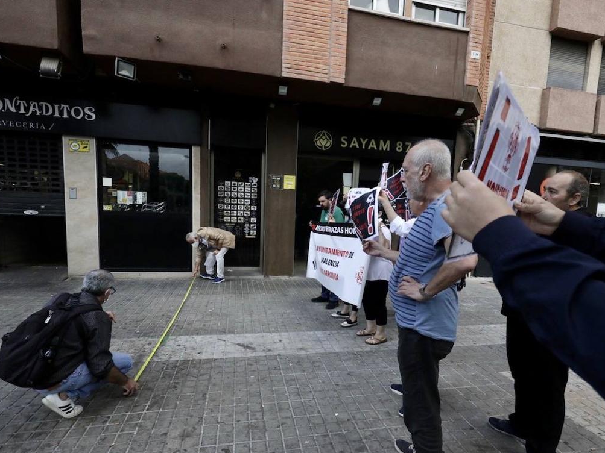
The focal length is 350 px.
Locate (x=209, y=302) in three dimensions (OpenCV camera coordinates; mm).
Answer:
(-1634, 1333, 6233)

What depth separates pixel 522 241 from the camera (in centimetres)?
78

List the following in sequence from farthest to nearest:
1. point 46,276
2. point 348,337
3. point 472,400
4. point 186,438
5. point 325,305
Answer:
1. point 46,276
2. point 325,305
3. point 348,337
4. point 472,400
5. point 186,438

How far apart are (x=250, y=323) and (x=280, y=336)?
66 cm

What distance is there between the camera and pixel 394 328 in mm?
5307

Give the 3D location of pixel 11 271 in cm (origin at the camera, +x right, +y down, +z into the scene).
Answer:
(-665, 105, 825)

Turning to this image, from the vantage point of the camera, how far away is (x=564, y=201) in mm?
2640

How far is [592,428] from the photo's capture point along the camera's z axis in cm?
297

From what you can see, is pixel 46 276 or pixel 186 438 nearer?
pixel 186 438

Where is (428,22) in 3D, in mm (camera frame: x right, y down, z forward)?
(2599, -4191, 7165)

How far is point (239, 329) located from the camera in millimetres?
5000

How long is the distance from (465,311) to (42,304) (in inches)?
284

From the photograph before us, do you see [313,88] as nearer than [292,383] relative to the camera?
No

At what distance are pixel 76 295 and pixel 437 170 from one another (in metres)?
3.04

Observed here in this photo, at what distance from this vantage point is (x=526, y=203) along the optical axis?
5.58 feet

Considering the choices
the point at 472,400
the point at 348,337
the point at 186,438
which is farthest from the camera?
the point at 348,337

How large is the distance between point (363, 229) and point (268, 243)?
4642mm

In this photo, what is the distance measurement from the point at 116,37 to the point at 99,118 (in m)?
2.02

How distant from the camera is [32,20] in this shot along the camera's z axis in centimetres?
593

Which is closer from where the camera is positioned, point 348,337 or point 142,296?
point 348,337

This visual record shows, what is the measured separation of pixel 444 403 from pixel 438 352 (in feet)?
4.70

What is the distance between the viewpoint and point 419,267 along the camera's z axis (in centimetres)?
219

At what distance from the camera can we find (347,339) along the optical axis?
4.72m
